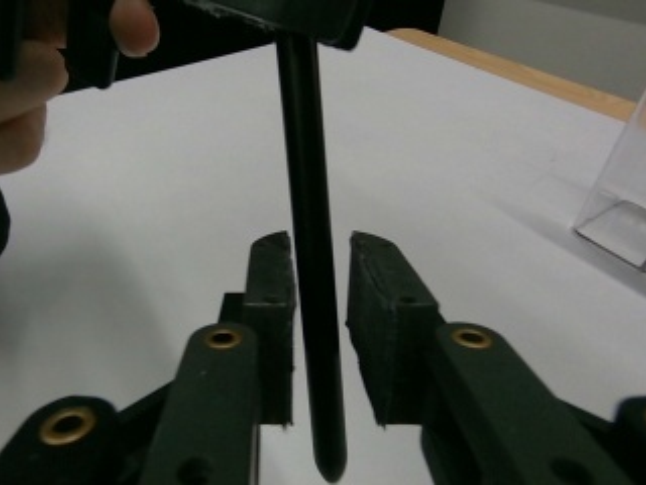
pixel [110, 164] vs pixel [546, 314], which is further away pixel [110, 164]
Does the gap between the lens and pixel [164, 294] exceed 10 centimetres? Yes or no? yes
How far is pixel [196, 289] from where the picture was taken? around 24.2 centimetres
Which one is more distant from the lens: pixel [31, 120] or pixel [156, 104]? pixel [156, 104]
